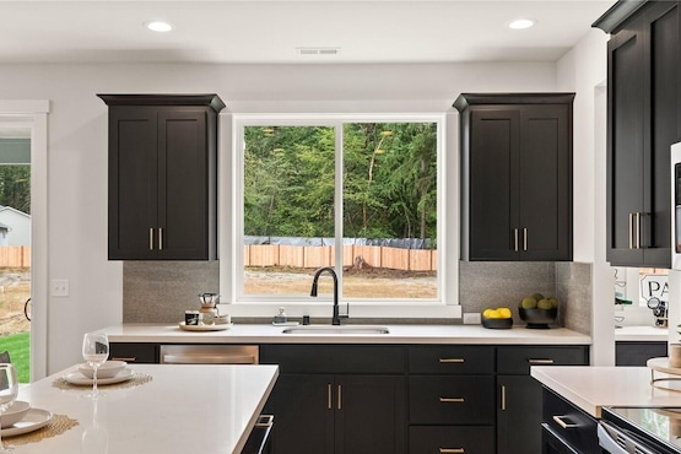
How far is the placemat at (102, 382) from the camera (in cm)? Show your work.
Edges: (53, 383), (152, 380)
Physical size ~ 35.1 cm
Apparent size = sqrt((152 - 53)**2 + (383 - 380)**2) = 99 px
Focal length ~ 610 px
Distance = focal length * physical size / apparent size = 610 * 35.1 / 99 = 216.3 cm
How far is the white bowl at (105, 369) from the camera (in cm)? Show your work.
Edges: (78, 370), (126, 366)
Physical size ~ 17.5 cm
Apparent size = sqrt((126 - 78)**2 + (370 - 366)**2) = 48 px
Distance = focal length * physical size / apparent size = 610 * 17.5 / 48 = 222.4 cm
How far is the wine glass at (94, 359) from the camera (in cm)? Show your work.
Edges: (95, 332), (95, 396)
Physical size ~ 21.2 cm
Apparent size = 396 - 332 = 64 px
Distance = focal length * physical size / apparent size = 610 * 21.2 / 64 = 202.1 cm
